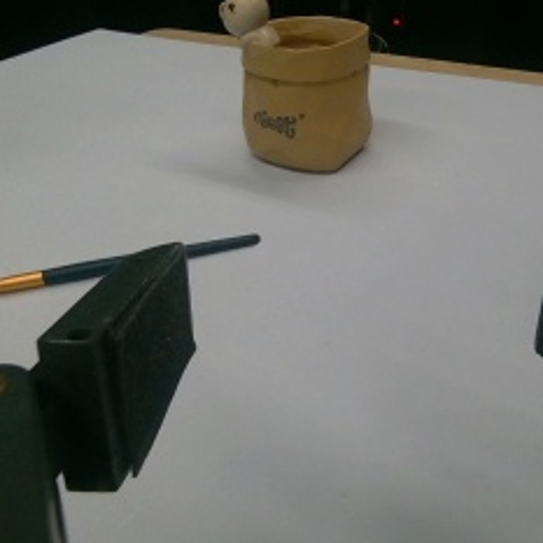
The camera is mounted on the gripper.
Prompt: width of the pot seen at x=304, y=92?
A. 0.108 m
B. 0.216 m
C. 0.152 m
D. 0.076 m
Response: D

